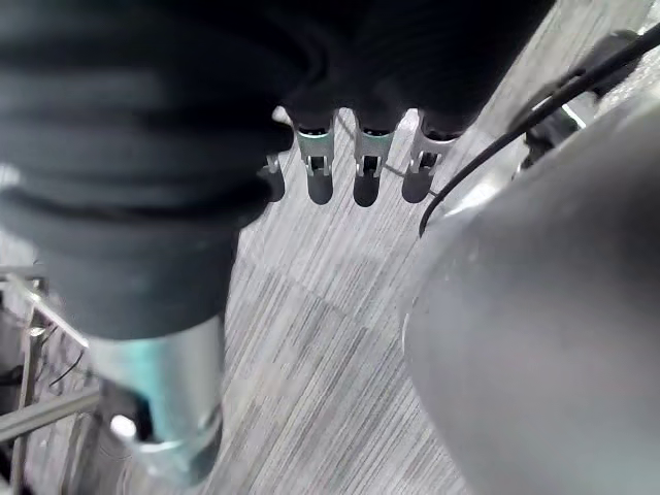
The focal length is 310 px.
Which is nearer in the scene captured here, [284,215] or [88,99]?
[88,99]

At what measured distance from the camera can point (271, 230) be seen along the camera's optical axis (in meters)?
0.68

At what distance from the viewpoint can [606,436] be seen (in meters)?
0.08

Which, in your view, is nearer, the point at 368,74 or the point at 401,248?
the point at 368,74

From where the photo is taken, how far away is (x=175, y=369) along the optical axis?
70 mm

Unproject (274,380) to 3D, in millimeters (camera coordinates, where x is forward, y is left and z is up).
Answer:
(703, 105, -272)

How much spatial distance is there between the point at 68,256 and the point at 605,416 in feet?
0.43

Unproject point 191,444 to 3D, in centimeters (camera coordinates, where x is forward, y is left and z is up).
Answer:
(7.7, 3.2, -4.6)

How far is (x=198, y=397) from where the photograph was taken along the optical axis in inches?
2.98

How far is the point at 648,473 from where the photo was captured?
7.6 cm

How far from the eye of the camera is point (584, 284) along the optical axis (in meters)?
0.09

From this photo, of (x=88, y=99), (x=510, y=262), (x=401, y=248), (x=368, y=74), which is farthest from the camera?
(x=401, y=248)

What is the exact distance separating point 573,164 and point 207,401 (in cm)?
12.9

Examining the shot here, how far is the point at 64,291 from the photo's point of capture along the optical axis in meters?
0.06

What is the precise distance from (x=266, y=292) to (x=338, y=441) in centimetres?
35.4

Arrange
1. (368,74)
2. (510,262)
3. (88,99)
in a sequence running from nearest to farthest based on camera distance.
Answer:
(88,99)
(368,74)
(510,262)

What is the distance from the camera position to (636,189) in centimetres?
8.1

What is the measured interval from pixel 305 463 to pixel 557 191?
2.519 feet

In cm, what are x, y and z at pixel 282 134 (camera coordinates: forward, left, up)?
(6.1, 0.8, 2.4)

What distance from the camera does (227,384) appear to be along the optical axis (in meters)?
0.75

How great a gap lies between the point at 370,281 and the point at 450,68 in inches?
21.72

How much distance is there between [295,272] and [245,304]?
0.488ft

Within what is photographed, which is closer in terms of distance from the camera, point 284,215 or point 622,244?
point 622,244
